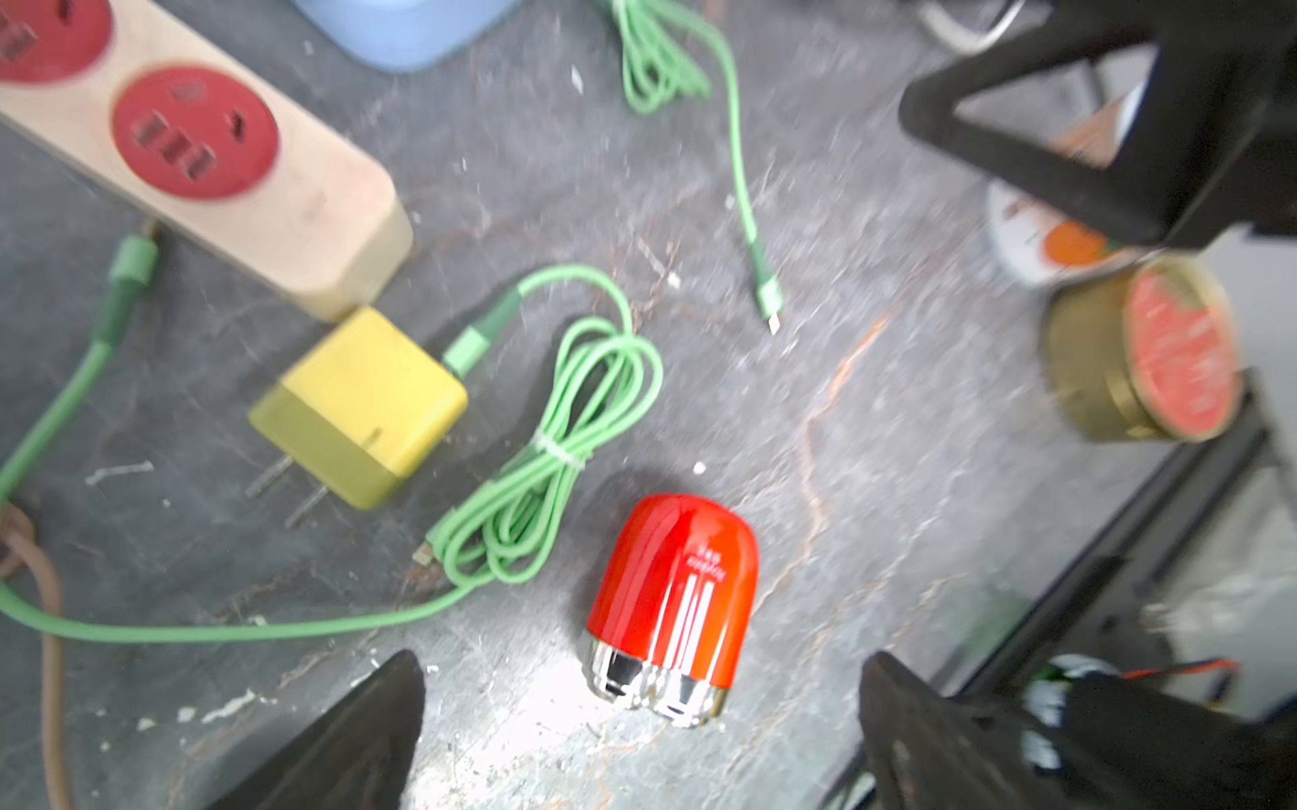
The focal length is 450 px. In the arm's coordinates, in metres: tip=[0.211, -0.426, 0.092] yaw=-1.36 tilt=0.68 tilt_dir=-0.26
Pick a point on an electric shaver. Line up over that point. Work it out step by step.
Electric shaver: at (671, 603)
Where the gripper would land: (567, 579)
Gap right in the image: about 0.029 m
Gap up in the image: about -0.002 m
Image right, in the arm's axes = (cos(yaw), sin(yaw)) = (cos(-1.36), sin(-1.36)) = (0.209, -0.978)
Image up, in the arm's axes = (-sin(yaw), cos(yaw)) = (0.978, 0.209)
Move = gap right * image right + gap up * image up = 0.029 * (0.209, -0.978) + (-0.002) * (0.978, 0.209) = (0.004, -0.029) m
Target = tip + move = (0.211, -0.426) + (0.004, -0.029) = (0.215, -0.455) m
Distance to move = sqrt(0.004^2 + (-0.029)^2) = 0.029 m
Lined up already (within 0.02 m)? 0.029 >= 0.02, so no
